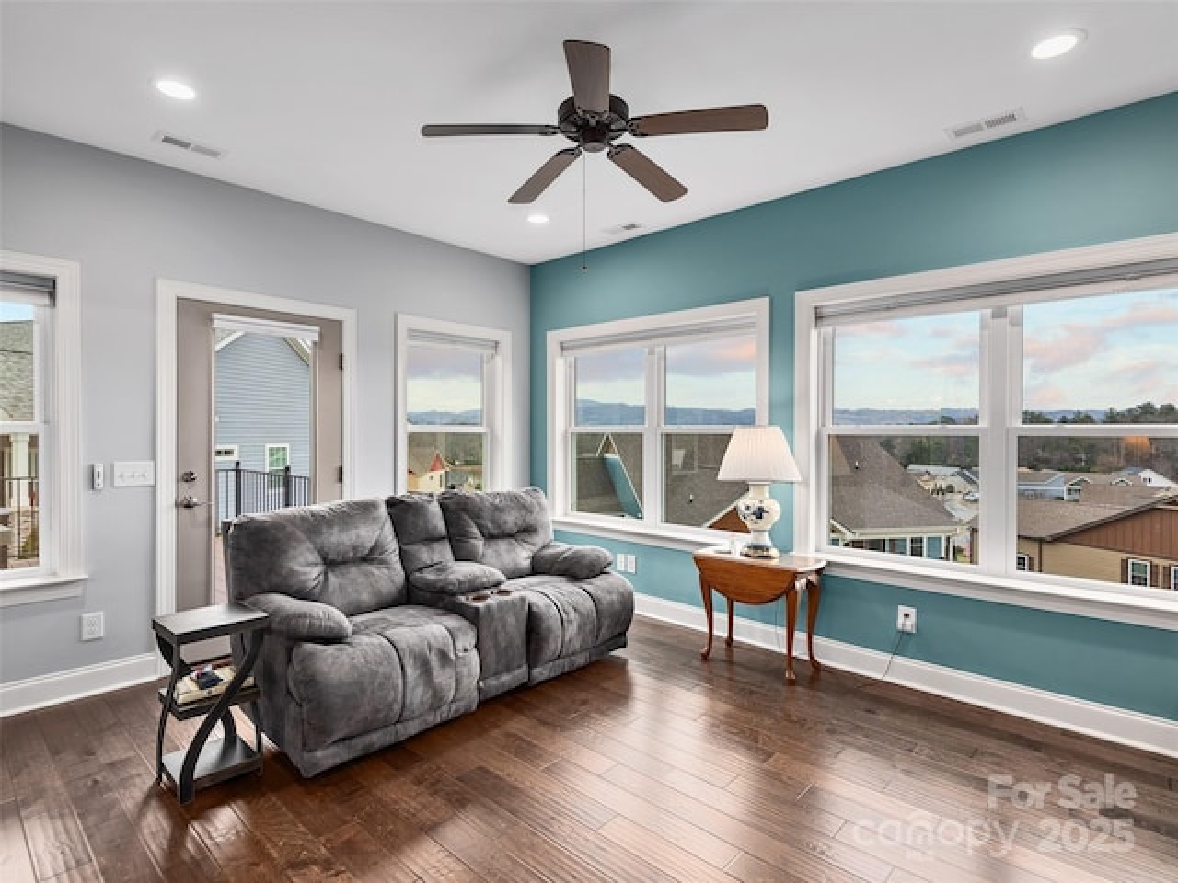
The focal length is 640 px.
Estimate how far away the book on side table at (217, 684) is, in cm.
244.1
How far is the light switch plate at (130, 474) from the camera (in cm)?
336.1
